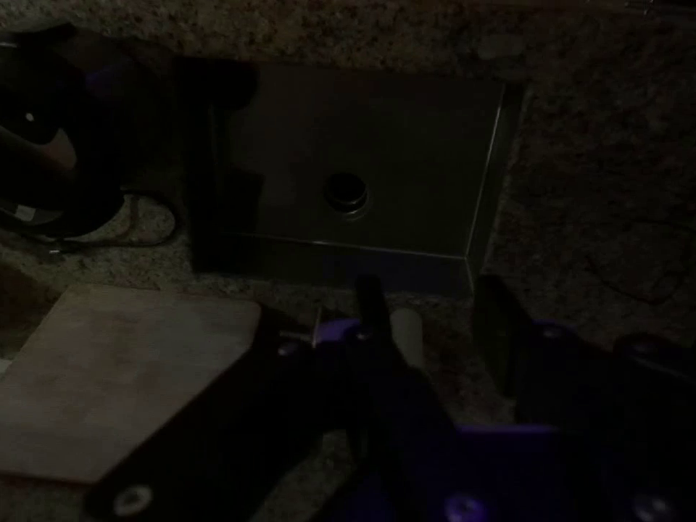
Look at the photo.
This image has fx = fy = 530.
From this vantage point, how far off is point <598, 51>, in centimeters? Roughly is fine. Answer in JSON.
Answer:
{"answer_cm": 72}
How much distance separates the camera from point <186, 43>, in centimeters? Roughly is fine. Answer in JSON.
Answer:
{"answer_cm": 76}
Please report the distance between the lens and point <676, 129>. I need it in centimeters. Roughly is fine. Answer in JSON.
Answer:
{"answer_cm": 77}
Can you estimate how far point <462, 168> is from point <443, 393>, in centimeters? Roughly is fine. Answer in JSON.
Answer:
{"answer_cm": 40}
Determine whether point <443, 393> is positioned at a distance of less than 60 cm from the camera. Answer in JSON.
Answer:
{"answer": false}
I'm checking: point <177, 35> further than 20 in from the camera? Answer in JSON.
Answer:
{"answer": true}
